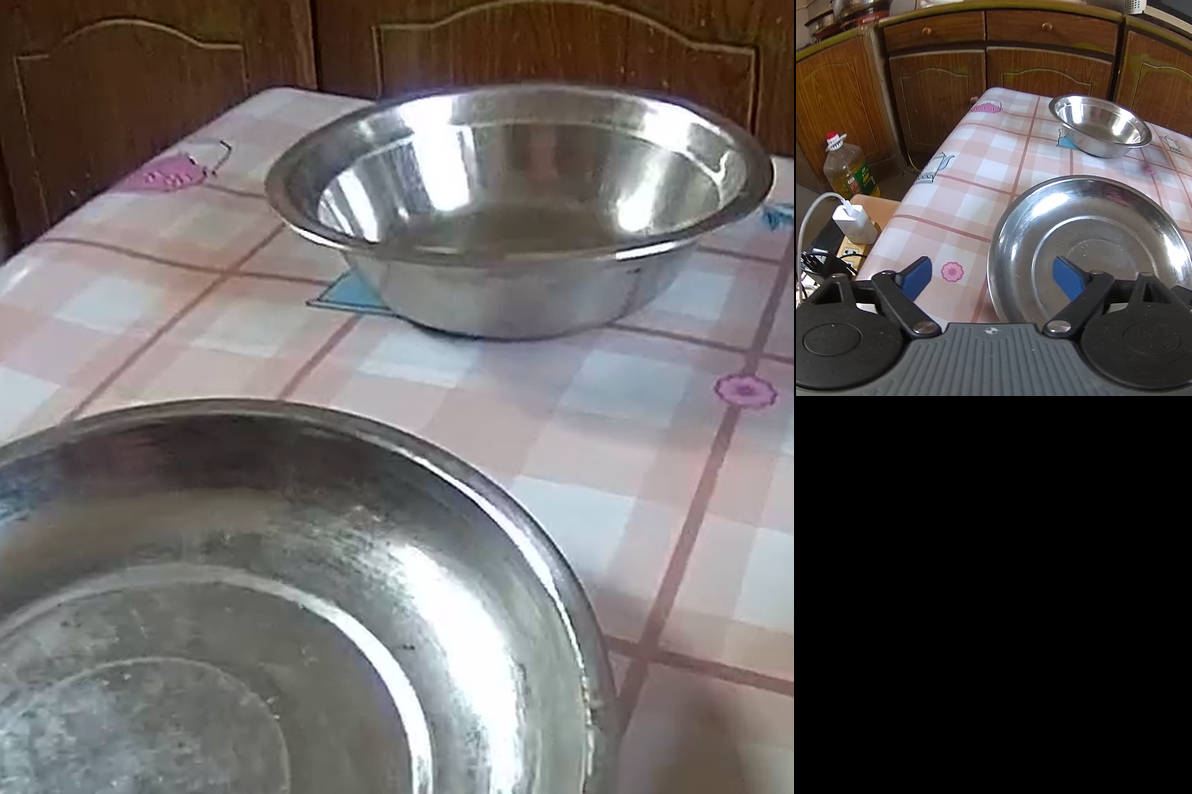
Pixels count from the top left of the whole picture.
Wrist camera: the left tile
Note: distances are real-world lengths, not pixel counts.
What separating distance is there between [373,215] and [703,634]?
0.706 feet

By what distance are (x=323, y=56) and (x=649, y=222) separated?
17.86 inches

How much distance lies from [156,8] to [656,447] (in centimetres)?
65.3

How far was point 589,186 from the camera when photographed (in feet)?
1.262

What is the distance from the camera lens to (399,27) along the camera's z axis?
0.709 metres

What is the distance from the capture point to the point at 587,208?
382mm

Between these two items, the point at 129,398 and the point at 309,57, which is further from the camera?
the point at 309,57

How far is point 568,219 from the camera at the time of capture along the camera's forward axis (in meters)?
0.383

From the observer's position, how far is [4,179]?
0.991 meters

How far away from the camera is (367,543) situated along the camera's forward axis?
24.8cm

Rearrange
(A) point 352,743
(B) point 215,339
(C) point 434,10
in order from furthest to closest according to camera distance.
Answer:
(C) point 434,10 > (B) point 215,339 > (A) point 352,743

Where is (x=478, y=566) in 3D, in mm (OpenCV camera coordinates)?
(18, 38, 229)

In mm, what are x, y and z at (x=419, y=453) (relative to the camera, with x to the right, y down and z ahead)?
(5, 13, 249)

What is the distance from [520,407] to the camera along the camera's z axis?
1.014ft

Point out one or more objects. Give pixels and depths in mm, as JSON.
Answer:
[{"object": "large steel plate", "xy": [156, 732], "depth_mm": 225}, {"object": "deep steel bowl", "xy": [517, 211], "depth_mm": 390}]

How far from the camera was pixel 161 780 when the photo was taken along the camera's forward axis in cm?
21.4

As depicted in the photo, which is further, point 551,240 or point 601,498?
point 551,240

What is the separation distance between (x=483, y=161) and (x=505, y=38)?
32.3cm
